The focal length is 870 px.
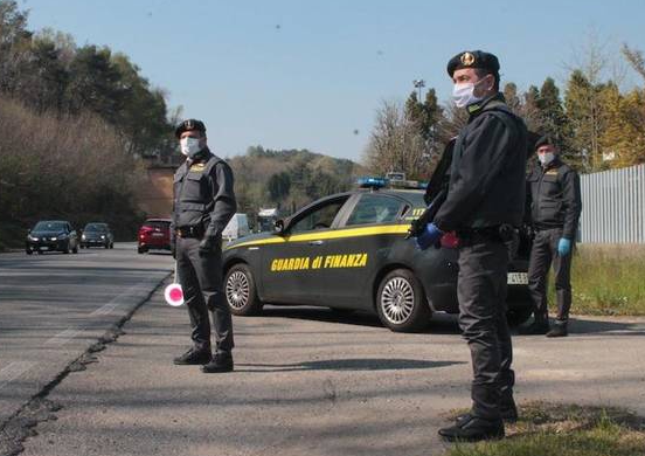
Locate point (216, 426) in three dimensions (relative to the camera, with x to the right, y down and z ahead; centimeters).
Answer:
(-62, 117, 515)

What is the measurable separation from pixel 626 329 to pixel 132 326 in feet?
17.9

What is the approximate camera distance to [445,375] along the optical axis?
662 centimetres

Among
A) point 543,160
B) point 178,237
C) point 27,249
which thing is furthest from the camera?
point 27,249

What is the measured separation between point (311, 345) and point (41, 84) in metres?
74.5

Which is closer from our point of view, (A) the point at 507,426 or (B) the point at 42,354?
(A) the point at 507,426

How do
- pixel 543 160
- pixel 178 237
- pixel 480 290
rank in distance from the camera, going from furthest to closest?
pixel 543 160 > pixel 178 237 > pixel 480 290

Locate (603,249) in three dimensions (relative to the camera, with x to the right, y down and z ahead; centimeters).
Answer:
(530, 41, 1648)

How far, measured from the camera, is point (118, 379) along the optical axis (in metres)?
6.51

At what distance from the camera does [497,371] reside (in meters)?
4.57

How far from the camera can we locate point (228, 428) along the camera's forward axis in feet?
16.7

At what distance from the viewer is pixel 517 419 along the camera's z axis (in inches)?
193

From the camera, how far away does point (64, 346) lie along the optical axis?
792 cm

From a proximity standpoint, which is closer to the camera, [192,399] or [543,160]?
[192,399]

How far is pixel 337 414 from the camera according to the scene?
5.41 m

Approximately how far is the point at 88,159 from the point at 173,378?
66.8 metres

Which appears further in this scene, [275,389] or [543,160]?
[543,160]

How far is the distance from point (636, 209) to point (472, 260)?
14.6 meters

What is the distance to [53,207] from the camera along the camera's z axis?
6321 centimetres

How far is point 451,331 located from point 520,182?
5.02m

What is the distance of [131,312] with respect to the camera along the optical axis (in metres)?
11.0

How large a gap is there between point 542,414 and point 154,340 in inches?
181

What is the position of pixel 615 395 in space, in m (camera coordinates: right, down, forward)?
(1.94, 1.11, 5.81)
